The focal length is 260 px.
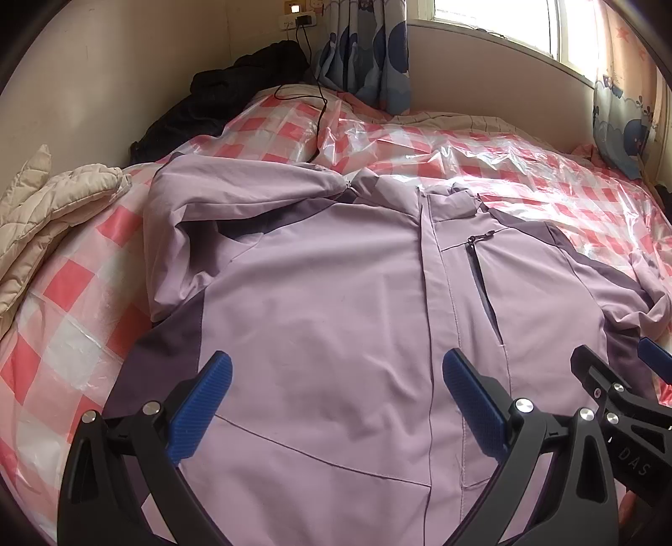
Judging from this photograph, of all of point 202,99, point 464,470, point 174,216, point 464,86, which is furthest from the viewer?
point 464,86

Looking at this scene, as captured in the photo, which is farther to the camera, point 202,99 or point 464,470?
point 202,99

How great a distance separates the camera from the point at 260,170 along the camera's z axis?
0.889 ft

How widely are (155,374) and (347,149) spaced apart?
0.524 metres

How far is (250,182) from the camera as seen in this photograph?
25.9 centimetres

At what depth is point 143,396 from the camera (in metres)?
0.150

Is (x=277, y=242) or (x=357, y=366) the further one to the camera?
(x=277, y=242)

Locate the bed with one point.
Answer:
(76, 294)

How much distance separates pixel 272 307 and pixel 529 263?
282 millimetres

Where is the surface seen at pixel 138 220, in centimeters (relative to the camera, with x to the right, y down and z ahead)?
(-25.6, -7.7, 25.2)

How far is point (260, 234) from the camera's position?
28.7cm

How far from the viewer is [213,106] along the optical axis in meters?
0.458

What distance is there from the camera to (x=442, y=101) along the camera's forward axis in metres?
0.699

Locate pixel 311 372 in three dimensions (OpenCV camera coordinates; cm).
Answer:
(-1.9, 6.4, 17.2)

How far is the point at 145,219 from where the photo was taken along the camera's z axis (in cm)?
18.3

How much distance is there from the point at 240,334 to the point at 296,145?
1.553 feet

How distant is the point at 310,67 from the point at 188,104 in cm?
46.9

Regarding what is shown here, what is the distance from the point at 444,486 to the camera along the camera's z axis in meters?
0.114
